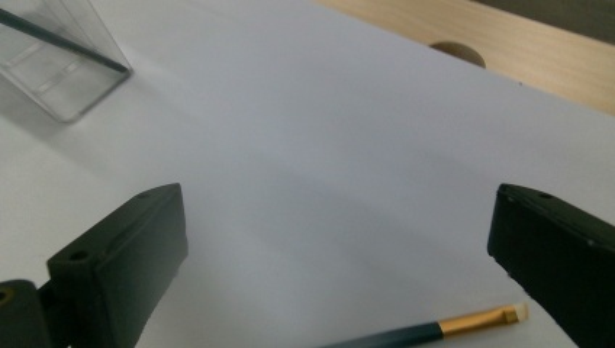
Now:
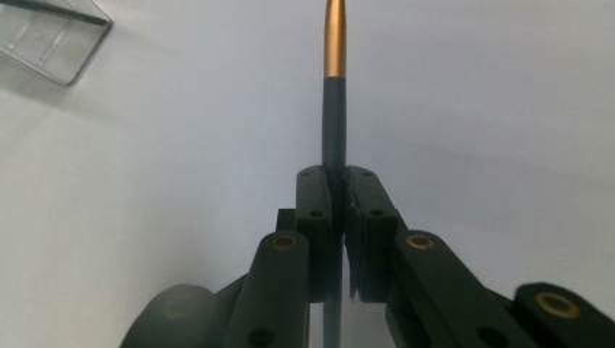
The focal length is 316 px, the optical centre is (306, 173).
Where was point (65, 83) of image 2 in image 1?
[63, 120]
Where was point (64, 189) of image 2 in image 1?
[28, 240]
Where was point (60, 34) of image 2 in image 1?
[70, 66]
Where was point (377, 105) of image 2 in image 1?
[387, 228]
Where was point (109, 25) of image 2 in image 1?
[129, 73]
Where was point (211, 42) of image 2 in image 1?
[232, 121]
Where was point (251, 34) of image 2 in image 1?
[275, 124]
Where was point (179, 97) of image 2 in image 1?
[188, 169]
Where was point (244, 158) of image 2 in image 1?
[248, 253]
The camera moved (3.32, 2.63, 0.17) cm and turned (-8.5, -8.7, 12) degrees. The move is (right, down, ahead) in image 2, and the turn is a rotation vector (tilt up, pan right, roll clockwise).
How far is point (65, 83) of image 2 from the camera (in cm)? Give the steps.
In image 1: (63, 120)
Lens distortion: small
With the camera's turn undone = (63, 120) rotated by (8.5, 8.7, -12) degrees = (118, 122)
Shift in x = 118 - 65 = 53 px
Pixels from centre = 118 - 306 = -188 px
Depth = (focal length * move right - pixels from centre * move ahead) / shift = (316 * 3.32 - (-188) * 0.17) / 53 = (1049.12 - (-31.96)) / 53 = 1081.08 / 53 = 20.4 cm
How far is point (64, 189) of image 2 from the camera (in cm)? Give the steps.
In image 1: (28, 240)
Lens distortion: small
With the camera's turn undone = (28, 240) rotated by (8.5, 8.7, -12) degrees = (122, 232)
Shift in x = 122 - 64 = 58 px
Pixels from centre = 122 - 306 = -184 px
Depth = (focal length * move right - pixels from centre * move ahead) / shift = (316 * 3.32 - (-184) * 0.17) / 58 = (1049.12 - (-31.28)) / 58 = 1080.4 / 58 = 18.6 cm
